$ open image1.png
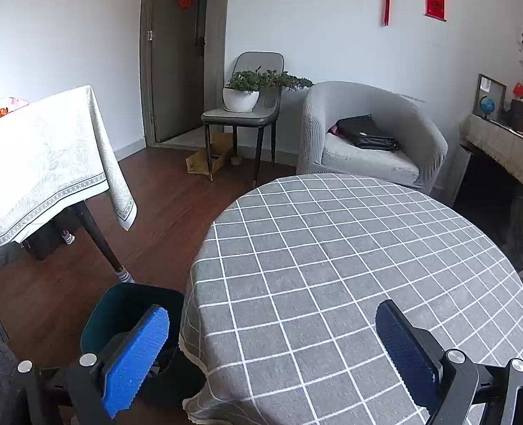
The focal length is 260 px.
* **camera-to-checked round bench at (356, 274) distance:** 0.9 ft
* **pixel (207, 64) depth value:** 8.5 ft
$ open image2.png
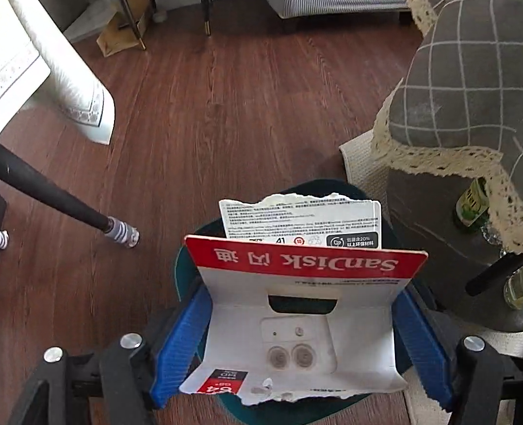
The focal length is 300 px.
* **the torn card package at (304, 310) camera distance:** 0.4 ft
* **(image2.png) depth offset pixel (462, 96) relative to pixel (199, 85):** -2.3 ft
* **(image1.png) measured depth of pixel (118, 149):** 6.6 ft
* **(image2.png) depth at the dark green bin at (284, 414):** 0.7 ft
